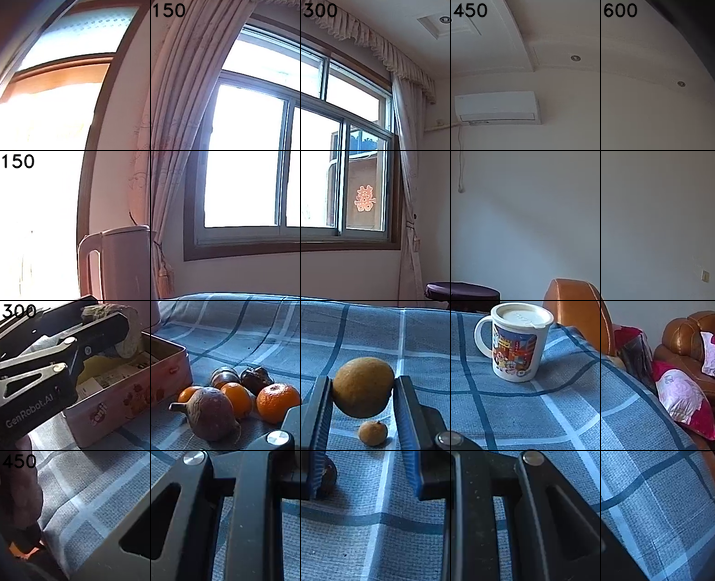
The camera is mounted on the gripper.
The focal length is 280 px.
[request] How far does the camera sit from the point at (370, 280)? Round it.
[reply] Approximately 7 ft
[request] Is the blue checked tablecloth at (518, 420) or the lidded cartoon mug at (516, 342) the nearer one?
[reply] The blue checked tablecloth
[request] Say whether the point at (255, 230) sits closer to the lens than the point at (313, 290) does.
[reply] Yes
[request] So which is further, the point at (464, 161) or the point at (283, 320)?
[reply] The point at (464, 161)
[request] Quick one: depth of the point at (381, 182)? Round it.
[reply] Approximately 8 ft
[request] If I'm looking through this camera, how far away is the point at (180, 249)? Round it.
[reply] Approximately 4 ft
